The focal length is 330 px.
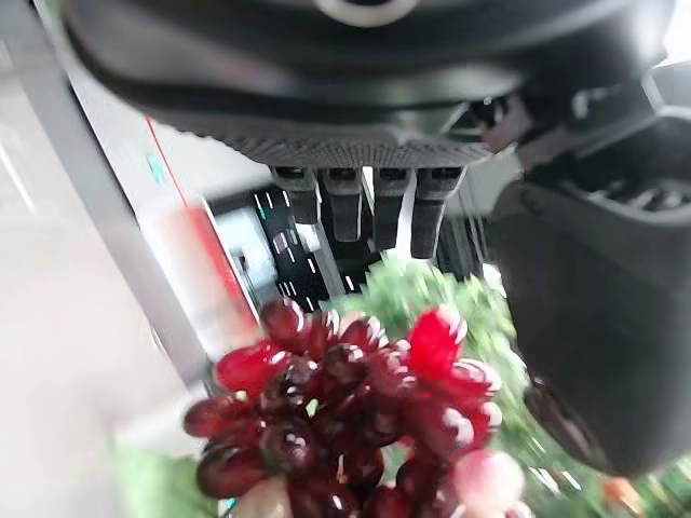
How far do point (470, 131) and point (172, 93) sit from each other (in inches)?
2.05

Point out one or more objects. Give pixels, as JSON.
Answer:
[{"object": "grapes", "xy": [346, 410]}]

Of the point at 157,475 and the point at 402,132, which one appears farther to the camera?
the point at 157,475

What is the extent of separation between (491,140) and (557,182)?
0.050ft

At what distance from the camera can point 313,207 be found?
15.6cm

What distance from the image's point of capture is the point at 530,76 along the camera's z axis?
0.053 metres

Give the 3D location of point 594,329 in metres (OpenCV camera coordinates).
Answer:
(0.049, 0.013, 0.069)

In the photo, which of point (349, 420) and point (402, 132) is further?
point (349, 420)

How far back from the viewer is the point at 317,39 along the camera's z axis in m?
0.048

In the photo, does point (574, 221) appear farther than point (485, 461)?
No

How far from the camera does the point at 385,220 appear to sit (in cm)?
17.8

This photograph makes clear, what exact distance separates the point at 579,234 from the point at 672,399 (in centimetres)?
3.8

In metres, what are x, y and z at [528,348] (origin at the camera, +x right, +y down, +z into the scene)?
(0.043, 0.020, 0.085)

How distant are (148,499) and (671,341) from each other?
20.1 centimetres

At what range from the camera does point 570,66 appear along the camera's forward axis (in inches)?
2.03

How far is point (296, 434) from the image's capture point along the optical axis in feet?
0.445

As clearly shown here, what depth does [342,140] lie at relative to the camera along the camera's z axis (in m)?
0.067

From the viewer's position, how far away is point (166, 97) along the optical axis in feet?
0.176
